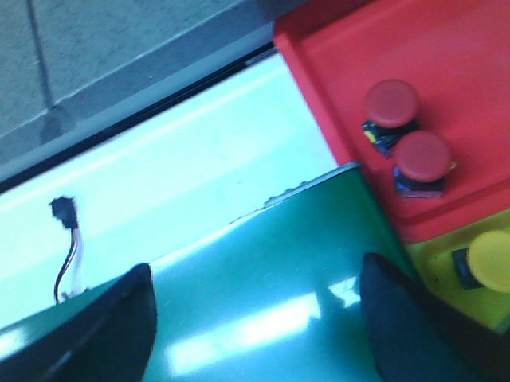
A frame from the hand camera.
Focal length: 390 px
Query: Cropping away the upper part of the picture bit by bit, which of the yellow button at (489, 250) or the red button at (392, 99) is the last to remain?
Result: The yellow button
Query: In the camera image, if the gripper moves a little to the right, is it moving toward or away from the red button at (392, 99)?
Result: Toward
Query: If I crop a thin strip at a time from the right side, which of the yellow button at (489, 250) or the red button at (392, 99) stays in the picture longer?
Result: The red button
